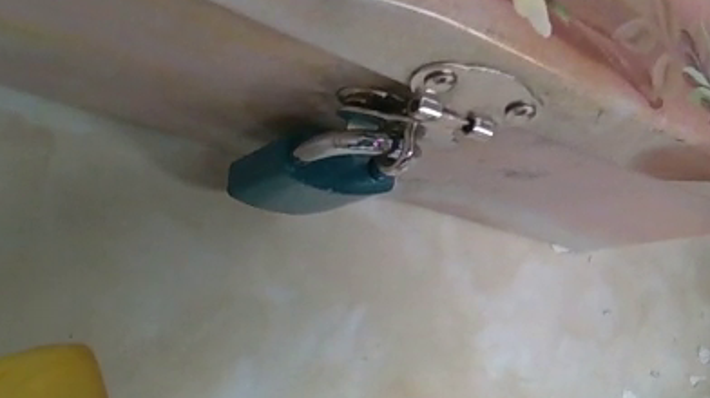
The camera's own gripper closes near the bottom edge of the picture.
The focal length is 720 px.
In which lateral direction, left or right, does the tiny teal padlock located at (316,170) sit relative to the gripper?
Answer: Left.
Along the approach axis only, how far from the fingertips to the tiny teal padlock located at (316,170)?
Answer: 4.4 cm.
